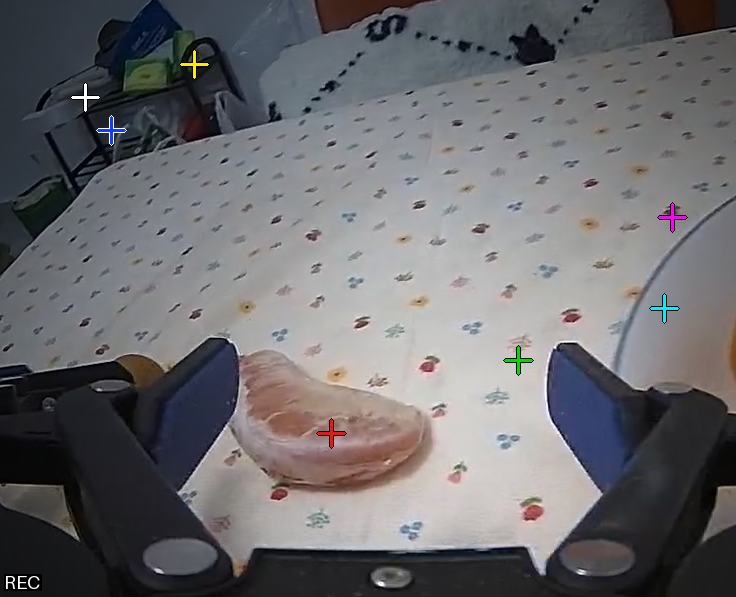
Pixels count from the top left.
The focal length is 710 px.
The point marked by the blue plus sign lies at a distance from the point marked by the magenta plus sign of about 83.5 in.
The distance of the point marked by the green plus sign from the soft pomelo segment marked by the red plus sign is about 2.9 in.
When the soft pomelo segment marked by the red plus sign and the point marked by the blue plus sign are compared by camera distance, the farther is the point marked by the blue plus sign.
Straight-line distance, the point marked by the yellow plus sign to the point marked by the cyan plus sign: 74.8 in.
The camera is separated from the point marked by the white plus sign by 78.0 in.
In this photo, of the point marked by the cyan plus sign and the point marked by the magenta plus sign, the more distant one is the point marked by the magenta plus sign.
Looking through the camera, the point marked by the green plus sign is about 9.9 in away.
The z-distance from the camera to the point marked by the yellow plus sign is 74.2 in.
